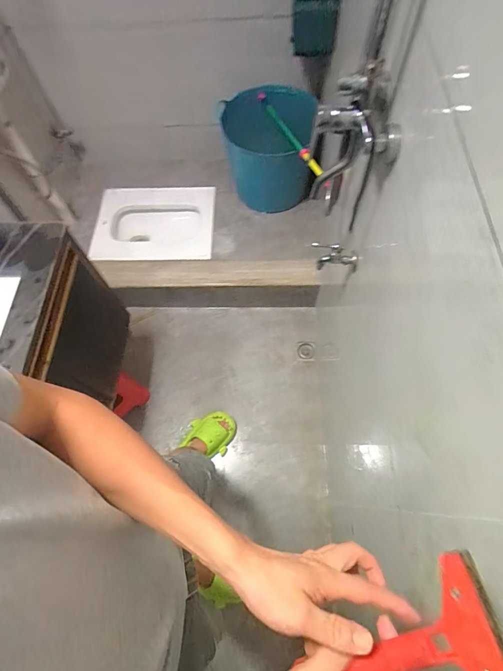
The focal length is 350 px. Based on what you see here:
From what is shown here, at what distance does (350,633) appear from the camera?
0.943 feet

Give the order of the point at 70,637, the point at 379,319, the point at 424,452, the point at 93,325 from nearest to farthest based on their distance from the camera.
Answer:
the point at 70,637 → the point at 93,325 → the point at 424,452 → the point at 379,319

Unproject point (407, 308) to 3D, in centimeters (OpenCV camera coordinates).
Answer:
(62.5, -10.9, 141.1)

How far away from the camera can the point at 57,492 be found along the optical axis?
0.28 m

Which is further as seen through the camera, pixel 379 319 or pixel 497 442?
pixel 379 319

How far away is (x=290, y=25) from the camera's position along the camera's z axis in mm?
1098

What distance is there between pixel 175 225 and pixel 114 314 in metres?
0.69

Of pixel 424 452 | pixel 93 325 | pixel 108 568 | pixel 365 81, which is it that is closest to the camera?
pixel 108 568

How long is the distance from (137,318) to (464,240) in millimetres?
1364

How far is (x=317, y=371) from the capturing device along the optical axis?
152.7 cm

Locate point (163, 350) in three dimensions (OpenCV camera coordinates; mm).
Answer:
(-400, 69, 1598)

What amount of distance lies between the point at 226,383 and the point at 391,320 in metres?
0.74

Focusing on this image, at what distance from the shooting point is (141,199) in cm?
169.2

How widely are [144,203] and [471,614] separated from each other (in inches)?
70.94

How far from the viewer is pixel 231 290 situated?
4.981 ft

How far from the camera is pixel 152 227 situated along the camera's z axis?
1.68 meters

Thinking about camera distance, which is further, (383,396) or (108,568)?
(383,396)

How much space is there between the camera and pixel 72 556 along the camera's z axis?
0.937 feet

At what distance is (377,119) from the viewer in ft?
2.18

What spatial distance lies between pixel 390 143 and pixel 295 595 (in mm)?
653

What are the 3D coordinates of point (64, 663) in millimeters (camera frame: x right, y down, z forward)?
(-138, 242, 260)

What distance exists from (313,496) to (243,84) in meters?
1.81
